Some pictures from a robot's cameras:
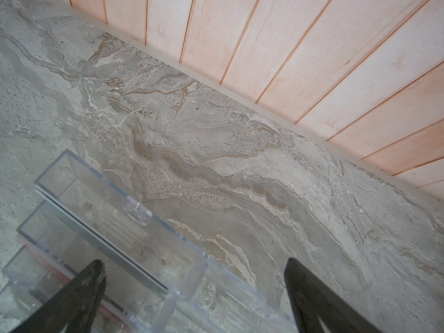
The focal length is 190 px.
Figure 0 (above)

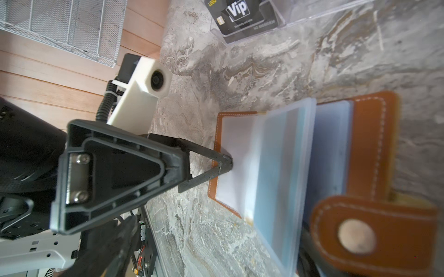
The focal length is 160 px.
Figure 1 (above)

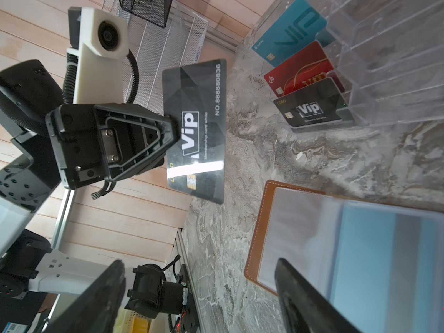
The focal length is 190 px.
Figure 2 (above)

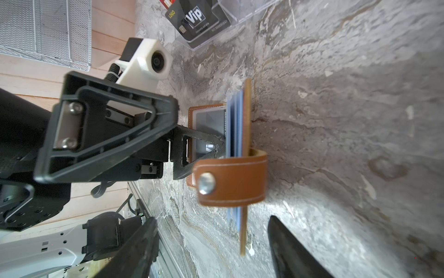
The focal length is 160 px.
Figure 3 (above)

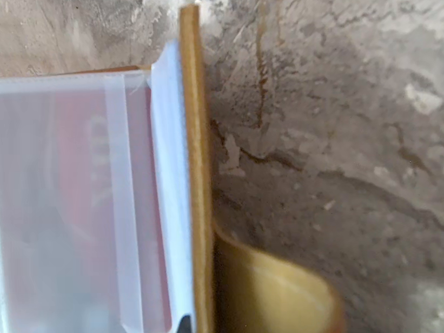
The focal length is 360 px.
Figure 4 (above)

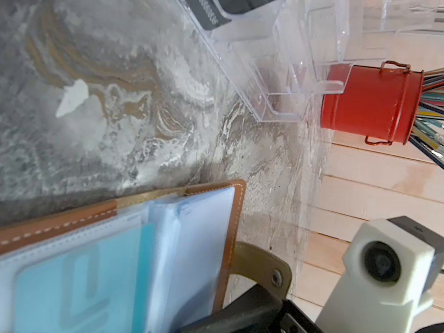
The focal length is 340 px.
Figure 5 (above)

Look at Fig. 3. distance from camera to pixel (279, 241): 8.1 cm.
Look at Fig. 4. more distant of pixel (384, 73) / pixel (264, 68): Pixel (264, 68).
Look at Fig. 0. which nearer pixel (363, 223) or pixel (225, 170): Pixel (225, 170).
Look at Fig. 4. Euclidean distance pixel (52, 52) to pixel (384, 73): 22.9 cm.
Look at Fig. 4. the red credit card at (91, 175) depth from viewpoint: 11.4 cm.
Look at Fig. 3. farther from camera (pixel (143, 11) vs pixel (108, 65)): Pixel (108, 65).
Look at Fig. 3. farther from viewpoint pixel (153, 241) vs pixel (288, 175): Pixel (288, 175).
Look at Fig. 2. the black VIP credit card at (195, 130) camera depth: 12.5 cm.
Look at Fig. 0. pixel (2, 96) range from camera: 17.1 cm.
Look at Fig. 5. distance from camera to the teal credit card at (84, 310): 10.8 cm.
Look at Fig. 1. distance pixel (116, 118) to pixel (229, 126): 11.9 cm.
